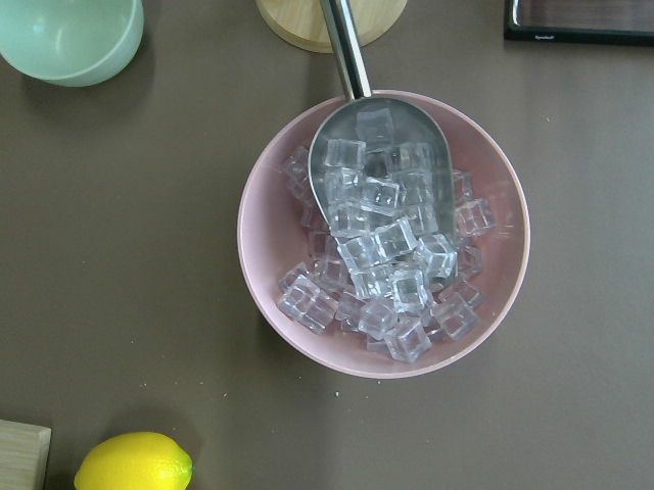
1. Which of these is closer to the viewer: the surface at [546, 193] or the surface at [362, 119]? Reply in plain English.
The surface at [362, 119] is nearer.
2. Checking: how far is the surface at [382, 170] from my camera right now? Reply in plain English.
Estimated at 13.4 inches.
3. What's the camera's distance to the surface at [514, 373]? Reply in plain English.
The surface at [514, 373] sits about 15.6 inches away.
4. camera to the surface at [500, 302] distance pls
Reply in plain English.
It's about 12.5 inches away.
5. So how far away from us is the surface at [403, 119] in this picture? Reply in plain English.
Somewhere near 13.0 inches.
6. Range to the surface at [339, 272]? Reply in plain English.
14.0 inches or so.
